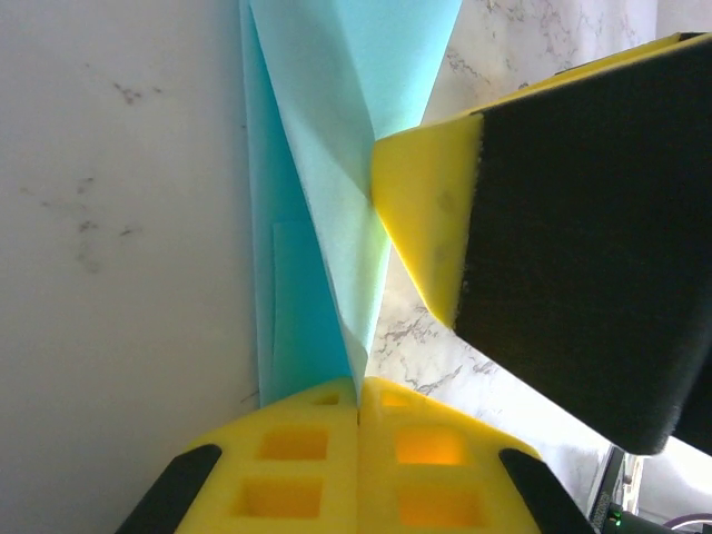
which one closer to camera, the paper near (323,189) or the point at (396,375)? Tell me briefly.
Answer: The paper near (323,189) is nearer the lens.
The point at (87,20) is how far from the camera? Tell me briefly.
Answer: Around 2.2in.
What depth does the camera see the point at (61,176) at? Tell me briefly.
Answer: Approximately 2.1in.
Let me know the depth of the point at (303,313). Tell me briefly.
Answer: 3.4in from the camera.
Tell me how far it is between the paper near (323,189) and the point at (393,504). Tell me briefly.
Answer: The distance is about 2.2in.
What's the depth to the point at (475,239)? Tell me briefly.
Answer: I'd estimate 2.6in.
